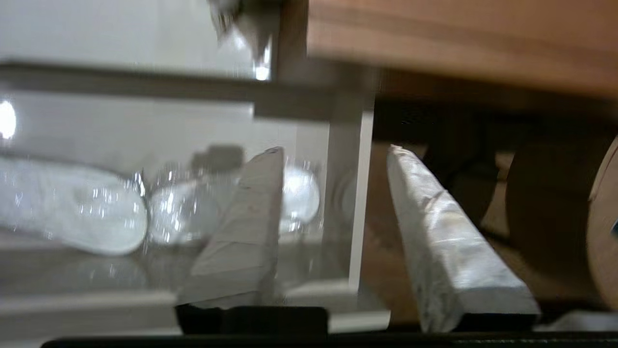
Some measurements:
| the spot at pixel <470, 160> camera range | 106.3 cm |
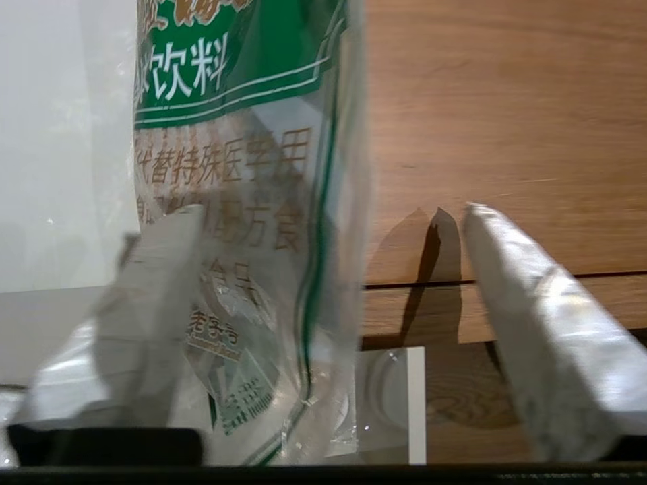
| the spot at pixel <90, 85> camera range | 24.7 cm |
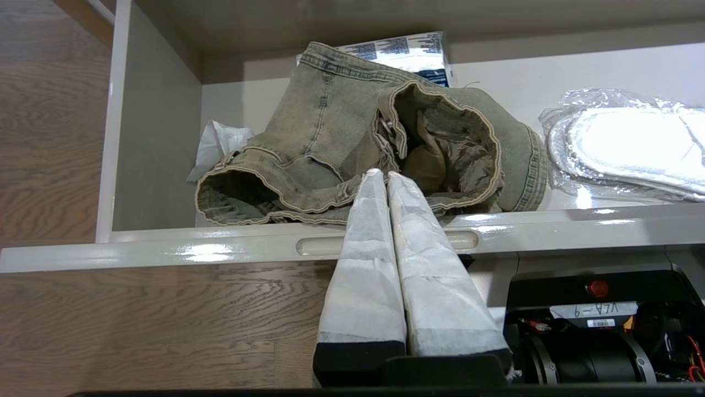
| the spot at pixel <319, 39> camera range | 48.9 cm |
